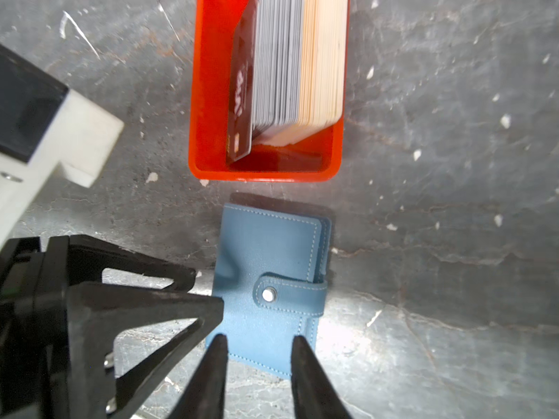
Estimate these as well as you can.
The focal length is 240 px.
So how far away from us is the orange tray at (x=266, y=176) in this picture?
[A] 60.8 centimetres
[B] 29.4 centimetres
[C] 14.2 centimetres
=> C
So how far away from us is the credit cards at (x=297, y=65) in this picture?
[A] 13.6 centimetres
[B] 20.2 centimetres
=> A
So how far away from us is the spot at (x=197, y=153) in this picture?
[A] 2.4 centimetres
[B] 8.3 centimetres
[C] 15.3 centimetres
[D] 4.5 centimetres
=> C
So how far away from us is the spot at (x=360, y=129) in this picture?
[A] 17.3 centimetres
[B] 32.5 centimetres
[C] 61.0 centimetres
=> A
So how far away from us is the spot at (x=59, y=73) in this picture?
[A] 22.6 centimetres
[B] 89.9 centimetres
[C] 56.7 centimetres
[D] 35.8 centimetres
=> A
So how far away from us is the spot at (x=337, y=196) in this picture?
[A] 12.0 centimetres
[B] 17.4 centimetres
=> B
